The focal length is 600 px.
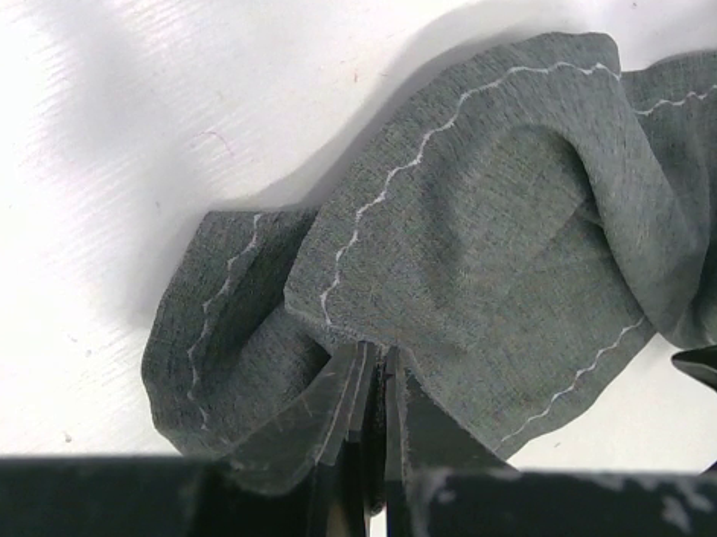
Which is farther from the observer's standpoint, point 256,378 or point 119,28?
point 256,378

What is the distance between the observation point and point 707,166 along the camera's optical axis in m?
0.332

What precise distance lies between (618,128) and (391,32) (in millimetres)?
112

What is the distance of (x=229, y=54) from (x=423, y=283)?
0.120 meters

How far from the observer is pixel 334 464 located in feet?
0.242

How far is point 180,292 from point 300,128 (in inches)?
3.28

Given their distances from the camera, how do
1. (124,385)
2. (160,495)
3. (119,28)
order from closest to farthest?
(160,495)
(119,28)
(124,385)

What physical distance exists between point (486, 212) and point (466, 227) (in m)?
0.012

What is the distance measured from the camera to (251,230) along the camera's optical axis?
243 millimetres

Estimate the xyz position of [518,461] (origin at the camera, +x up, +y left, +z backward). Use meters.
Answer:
(-0.125, -0.103, -0.374)

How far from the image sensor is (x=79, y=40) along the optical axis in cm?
21.5

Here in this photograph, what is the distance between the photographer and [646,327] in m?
0.363

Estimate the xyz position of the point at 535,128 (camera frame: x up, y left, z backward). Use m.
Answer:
(0.060, -0.075, -0.251)

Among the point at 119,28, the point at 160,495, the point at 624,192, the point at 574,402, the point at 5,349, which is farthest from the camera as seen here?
the point at 574,402

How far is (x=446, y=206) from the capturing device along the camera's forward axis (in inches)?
9.86

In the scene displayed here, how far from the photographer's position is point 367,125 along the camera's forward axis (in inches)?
10.40

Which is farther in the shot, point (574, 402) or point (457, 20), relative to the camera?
point (574, 402)

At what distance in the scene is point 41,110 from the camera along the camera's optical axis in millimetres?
218

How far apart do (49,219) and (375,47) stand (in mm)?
145

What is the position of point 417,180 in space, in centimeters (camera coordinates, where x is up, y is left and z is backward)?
(3.6, -2.5, -24.7)

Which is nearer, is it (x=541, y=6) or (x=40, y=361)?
(x=40, y=361)

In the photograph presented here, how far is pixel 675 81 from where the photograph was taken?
316mm

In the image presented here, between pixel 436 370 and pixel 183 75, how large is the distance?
0.168m
